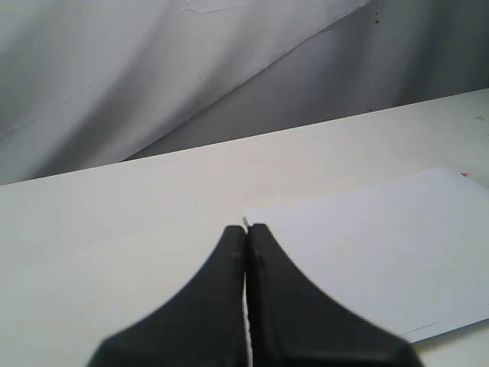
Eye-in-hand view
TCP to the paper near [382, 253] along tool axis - 24.6 centimetres.
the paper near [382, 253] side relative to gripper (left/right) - Right.
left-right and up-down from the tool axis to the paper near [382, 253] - 14.7 centimetres right; 15.7 centimetres down.
